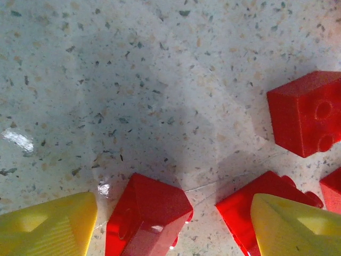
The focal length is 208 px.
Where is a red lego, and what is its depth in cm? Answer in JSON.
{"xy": [147, 221], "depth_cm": 7.6}
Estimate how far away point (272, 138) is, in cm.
11.3
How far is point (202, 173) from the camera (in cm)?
10.8
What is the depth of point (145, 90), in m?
0.089
